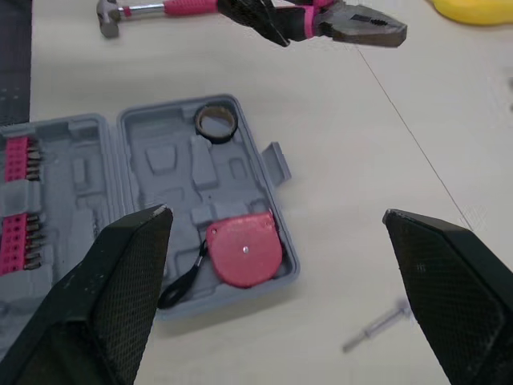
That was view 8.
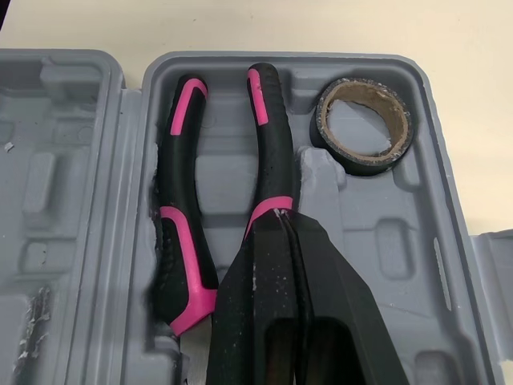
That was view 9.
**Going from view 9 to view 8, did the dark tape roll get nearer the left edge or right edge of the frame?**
left edge

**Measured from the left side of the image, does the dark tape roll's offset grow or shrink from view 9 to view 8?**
shrink

